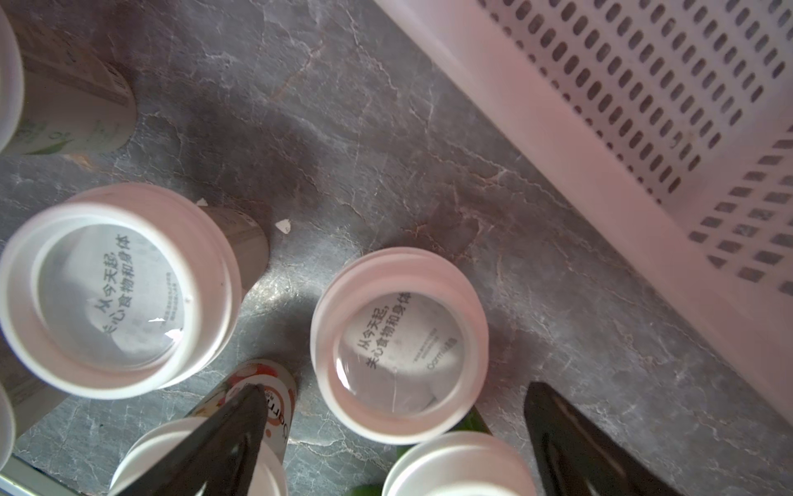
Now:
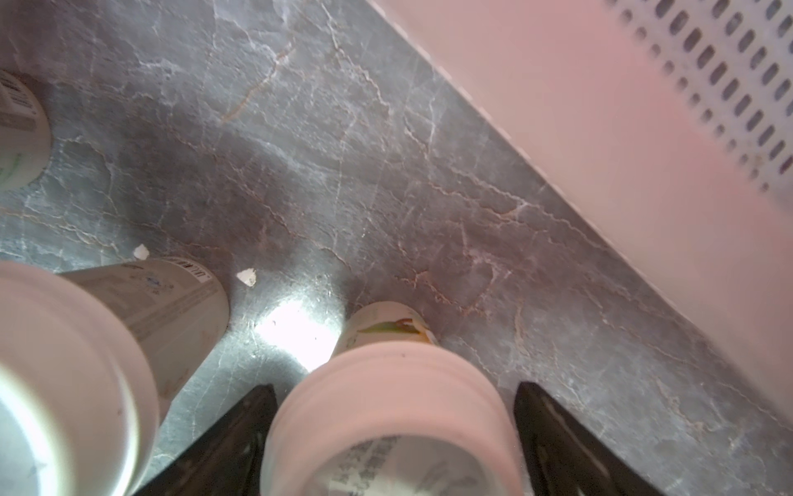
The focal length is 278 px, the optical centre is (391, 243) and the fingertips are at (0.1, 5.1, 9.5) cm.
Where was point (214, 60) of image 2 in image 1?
[262, 53]
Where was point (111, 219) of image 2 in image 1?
[179, 177]
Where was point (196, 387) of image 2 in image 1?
[243, 313]
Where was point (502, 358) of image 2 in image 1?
[486, 298]
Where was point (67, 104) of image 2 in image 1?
[150, 87]
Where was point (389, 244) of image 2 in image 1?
[396, 201]
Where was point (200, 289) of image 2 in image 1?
[252, 230]
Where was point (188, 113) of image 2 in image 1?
[241, 94]
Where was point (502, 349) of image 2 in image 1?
[486, 290]
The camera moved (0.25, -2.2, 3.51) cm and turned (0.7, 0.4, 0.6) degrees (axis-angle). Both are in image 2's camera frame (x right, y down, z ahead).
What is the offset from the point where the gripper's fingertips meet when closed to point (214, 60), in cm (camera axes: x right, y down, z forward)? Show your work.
In image 1: (262, 53)
Lens distortion: small
Without the rotation = (262, 53) rotated by (-0.7, -0.4, -0.6) degrees = (259, 59)
Disparity in x = 259 - 214 = 45 px
Pixels from centre = 259 - 391 = -132 px
Depth = (focal length × move right - pixels from centre × move ahead) / disparity = (278 × 0.25 - (-132) × 3.51) / 45 = (69.5 - (-463.32)) / 45 = 532.82 / 45 = 11.8 cm
Right of the camera ≈ -7.5 cm
Down from the camera ≈ -7.2 cm
From the fingertips = (right, down, depth) - fingertips = (-7.5, -7.2, 11.8) - (0.1, 5.1, 9.5) = (-7.6, -12.3, 2.3) cm
If I closed now, would that point be between the fingertips? no
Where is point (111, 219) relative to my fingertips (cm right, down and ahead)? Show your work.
In image 1: (179, 177)
Lens distortion: small
Without the rotation = (179, 177) rotated by (-0.7, -0.4, -0.6) degrees = (176, 182)
Disparity in x = 176 - 111 = 65 px
Pixels from centre = 176 - 391 = -215 px
Depth = (focal length × move right - pixels from centre × move ahead) / disparity = (278 × 0.25 - (-215) × 3.51) / 65 = (69.5 - (-754.65)) / 65 = 824.15 / 65 = 12.7 cm
Right of the camera = (x - centre x) × depth / focal length = (111 - 391) × 12.7 / 278 = -12.8 cm
Down from the camera = (y - centre y) × depth / focal length = (219 - 243) × 12.7 / 278 = -1.1 cm
From the fingertips = (right, down, depth) - fingertips = (-12.8, -1.1, 12.7) - (0.1, 5.1, 9.5) = (-12.9, -6.2, 3.2) cm
If I closed now, would that point be between the fingertips? no
